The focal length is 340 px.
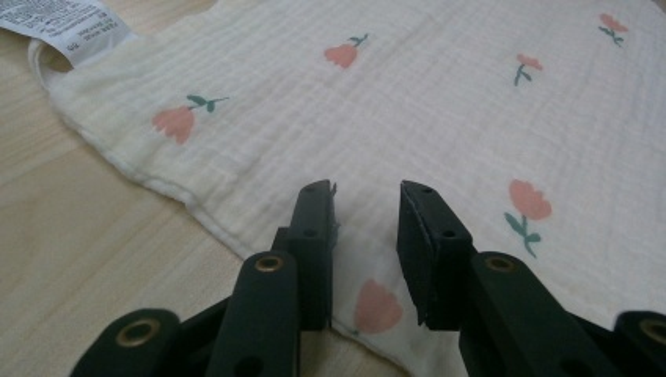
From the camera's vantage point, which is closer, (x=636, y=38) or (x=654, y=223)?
(x=654, y=223)

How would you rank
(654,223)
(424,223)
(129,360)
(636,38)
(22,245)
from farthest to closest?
(636,38)
(654,223)
(22,245)
(424,223)
(129,360)

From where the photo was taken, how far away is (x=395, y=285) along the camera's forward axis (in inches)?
3.64

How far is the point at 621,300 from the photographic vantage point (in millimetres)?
99

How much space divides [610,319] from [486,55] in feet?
0.446

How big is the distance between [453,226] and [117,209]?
0.102m

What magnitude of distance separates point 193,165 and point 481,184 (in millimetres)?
102

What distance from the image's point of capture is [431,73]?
0.164 meters

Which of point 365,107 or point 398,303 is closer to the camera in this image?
point 398,303

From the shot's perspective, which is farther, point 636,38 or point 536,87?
point 636,38

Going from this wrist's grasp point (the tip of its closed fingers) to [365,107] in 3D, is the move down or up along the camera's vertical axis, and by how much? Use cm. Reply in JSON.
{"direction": "up", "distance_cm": 4.0}

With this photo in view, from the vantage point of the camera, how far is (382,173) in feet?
0.377

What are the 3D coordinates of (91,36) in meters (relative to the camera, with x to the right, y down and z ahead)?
(-0.104, -0.065, 0.146)

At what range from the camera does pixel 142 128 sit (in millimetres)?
125

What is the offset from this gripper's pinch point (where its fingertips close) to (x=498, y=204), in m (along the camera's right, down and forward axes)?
(0.046, -0.001, 0.002)

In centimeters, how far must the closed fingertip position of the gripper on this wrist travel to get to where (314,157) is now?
2.4

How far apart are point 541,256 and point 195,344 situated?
9.9 centimetres

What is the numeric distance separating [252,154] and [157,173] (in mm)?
33

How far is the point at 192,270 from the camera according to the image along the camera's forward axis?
0.103 metres

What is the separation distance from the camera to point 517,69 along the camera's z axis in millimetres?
178

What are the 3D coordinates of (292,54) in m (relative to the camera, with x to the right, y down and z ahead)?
(-0.018, -0.062, 0.157)

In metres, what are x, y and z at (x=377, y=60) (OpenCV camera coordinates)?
(0.022, -0.062, 0.164)

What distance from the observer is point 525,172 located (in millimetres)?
129

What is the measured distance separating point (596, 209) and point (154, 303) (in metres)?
0.152

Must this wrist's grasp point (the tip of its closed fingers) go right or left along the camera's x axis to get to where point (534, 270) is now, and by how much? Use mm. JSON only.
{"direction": "right", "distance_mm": 50}

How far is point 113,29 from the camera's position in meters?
0.150

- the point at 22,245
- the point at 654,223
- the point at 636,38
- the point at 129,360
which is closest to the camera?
the point at 129,360
